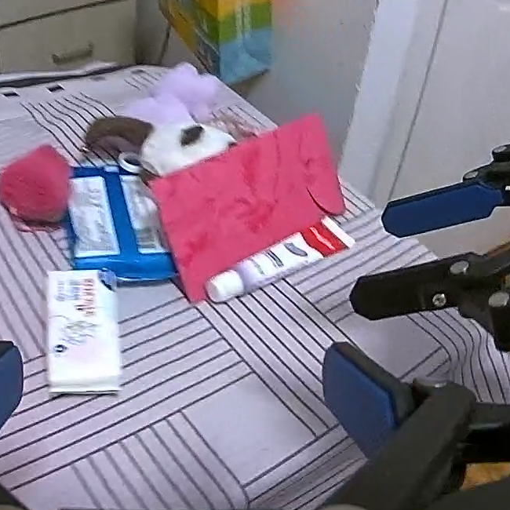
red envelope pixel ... 247,208
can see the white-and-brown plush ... Y
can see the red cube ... N
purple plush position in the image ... 184,87
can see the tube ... Y
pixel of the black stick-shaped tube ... No black stick-shaped tube visible
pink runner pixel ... No pink runner visible
